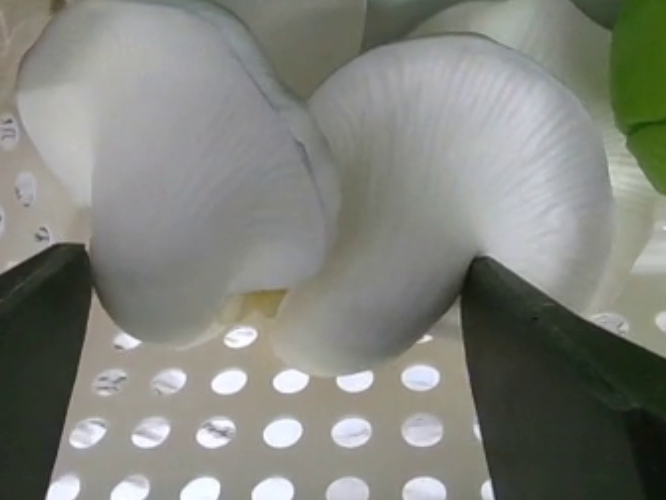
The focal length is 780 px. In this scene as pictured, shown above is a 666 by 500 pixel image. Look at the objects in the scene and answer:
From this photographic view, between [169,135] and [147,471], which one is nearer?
[169,135]

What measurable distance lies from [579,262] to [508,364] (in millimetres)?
36

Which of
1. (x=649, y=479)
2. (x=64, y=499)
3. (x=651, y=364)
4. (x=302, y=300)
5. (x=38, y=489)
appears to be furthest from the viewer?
(x=64, y=499)

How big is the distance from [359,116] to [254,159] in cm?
1.8

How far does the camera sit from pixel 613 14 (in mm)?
167

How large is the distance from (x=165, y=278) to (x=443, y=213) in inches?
1.84

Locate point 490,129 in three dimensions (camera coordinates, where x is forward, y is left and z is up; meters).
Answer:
(0.121, -0.025, 0.019)

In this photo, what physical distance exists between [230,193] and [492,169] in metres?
0.04

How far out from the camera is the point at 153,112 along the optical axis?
0.385 feet

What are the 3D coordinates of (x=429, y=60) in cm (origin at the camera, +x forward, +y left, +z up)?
(11.8, -1.5, 2.9)

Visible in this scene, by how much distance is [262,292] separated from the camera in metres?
0.13

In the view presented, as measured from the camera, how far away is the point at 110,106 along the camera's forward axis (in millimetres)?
118

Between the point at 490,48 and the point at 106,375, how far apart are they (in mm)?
115

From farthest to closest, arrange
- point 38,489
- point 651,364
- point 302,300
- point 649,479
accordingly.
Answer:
1. point 302,300
2. point 38,489
3. point 651,364
4. point 649,479

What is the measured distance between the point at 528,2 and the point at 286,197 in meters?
0.07

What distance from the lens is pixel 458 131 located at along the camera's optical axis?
0.399 feet

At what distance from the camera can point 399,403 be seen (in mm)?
167

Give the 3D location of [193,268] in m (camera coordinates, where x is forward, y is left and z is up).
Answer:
(0.127, 0.023, -0.003)

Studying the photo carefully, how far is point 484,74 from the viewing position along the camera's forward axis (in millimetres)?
118

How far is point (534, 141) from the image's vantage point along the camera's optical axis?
12.2 centimetres

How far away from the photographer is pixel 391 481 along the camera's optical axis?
15.4 cm

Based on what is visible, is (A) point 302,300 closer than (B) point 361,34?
Yes

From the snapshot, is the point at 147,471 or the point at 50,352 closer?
the point at 50,352
